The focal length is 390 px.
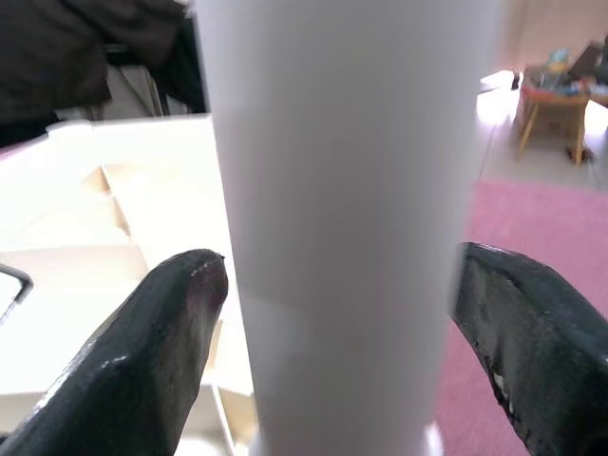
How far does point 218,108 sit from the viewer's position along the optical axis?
6.6 centimetres

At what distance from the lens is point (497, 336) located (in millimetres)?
74

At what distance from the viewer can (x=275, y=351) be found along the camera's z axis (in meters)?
0.077

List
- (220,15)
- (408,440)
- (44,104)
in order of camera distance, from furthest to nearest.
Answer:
(44,104) > (408,440) > (220,15)

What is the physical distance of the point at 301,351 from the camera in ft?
0.241

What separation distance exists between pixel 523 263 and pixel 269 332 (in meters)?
0.052

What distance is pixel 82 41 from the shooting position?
2.757 ft

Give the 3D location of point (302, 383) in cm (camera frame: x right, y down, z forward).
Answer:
(-0.1, 3.3, 7.8)

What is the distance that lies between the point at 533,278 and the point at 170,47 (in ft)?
3.330

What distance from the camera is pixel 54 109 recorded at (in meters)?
0.846

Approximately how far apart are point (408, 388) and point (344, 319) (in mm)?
23

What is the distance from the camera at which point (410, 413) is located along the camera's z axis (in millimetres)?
80

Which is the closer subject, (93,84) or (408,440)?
(408,440)

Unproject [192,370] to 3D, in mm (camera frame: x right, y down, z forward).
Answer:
(-22, 28, 73)

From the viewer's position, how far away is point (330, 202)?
6.2 centimetres

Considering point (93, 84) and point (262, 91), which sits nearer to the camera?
point (262, 91)

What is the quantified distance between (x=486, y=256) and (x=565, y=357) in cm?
2.5

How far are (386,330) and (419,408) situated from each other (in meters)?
0.025

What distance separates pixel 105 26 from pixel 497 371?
1.035m

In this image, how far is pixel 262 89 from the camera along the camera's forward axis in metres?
0.060

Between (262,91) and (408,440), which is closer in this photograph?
(262,91)

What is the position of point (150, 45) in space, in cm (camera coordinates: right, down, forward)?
(-36.6, -41.6, 89.1)

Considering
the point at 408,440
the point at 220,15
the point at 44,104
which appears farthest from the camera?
the point at 44,104
